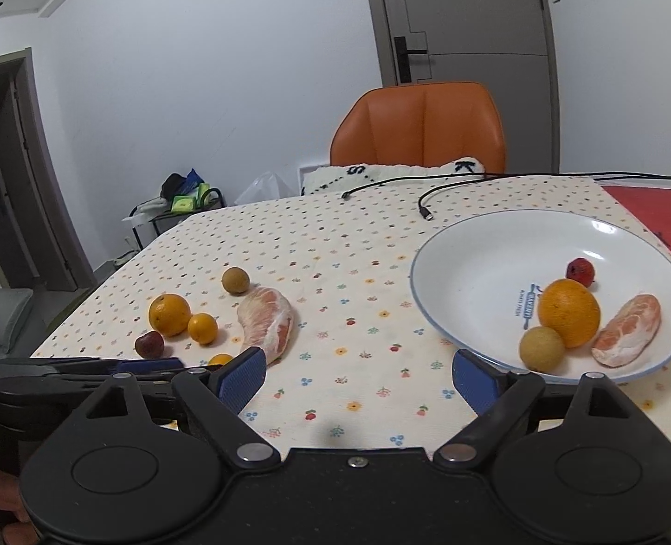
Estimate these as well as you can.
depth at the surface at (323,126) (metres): 1.66
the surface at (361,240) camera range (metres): 0.38
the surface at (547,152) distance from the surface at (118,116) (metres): 2.59
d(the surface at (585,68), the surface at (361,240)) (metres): 1.40
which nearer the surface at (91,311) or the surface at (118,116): surface at (91,311)
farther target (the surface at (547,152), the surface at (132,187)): surface at (132,187)
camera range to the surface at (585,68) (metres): 0.96
